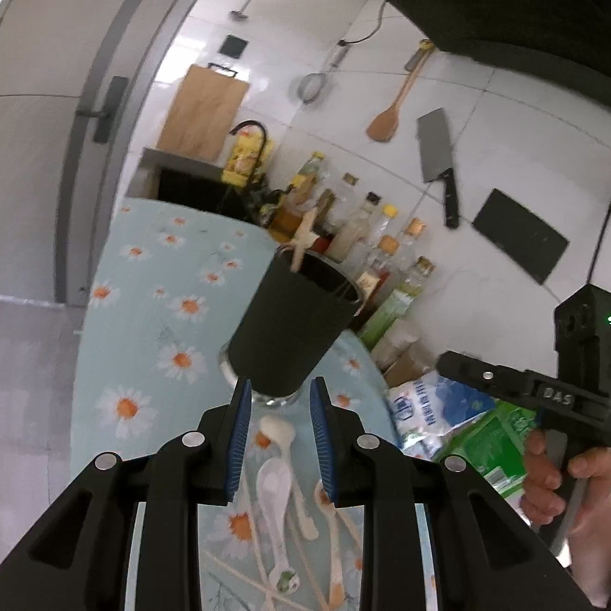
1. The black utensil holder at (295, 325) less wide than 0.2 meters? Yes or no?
yes
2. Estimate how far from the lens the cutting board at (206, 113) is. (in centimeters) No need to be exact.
89 centimeters
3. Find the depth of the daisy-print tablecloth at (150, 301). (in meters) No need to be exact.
0.39 meters
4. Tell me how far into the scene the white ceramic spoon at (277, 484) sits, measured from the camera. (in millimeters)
245 millimeters
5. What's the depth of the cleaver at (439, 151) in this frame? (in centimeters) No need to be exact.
47 centimeters
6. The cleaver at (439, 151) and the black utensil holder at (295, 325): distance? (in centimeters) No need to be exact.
50 centimeters
